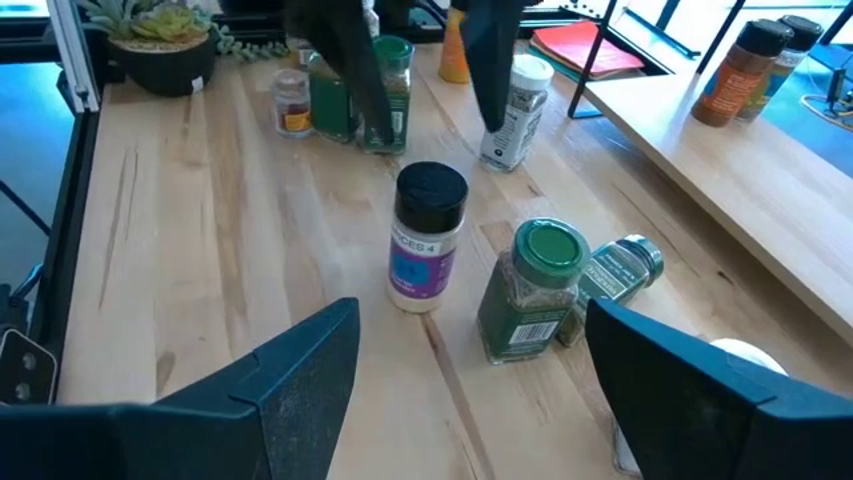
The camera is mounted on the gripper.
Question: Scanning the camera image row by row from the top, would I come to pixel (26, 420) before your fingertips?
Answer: No.

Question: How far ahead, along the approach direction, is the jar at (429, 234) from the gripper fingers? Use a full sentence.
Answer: The forward distance from the fingertips along the gripper's pointing direction to the jar at (429, 234) is 14.9 cm.

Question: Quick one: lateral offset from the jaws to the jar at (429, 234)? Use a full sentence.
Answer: In the left-right direction, the jar at (429, 234) is displaced from the claw by 1.4 cm to the left.

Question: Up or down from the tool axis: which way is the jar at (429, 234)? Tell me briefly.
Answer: Move down.

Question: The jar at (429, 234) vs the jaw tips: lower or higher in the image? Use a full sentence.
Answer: The jar at (429, 234) is higher in the image.

